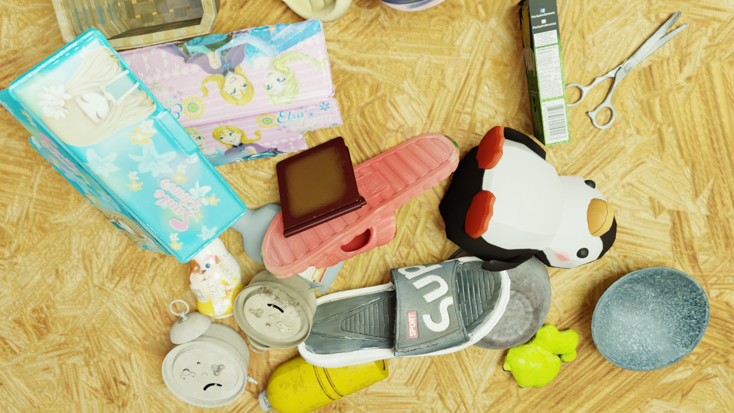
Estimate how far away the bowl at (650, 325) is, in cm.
64.2
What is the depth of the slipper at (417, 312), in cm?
60.1
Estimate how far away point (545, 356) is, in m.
0.657
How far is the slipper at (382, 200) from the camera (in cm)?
58.4
